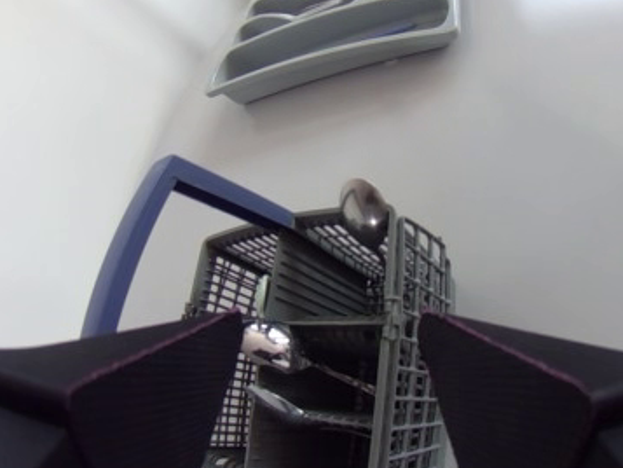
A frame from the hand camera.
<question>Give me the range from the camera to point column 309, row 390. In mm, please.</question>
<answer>It's roughly 221 millimeters from the lens.</answer>
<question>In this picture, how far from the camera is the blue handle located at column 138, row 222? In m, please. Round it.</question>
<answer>The camera is 0.15 meters from the blue handle located at column 138, row 222.</answer>
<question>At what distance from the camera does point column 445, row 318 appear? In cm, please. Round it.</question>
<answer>About 9 centimeters from the camera.</answer>
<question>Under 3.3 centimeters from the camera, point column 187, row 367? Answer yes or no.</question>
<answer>No</answer>
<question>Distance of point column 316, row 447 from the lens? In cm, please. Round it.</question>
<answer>Approximately 22 centimeters.</answer>
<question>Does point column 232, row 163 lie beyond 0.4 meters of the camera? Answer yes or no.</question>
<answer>Yes</answer>
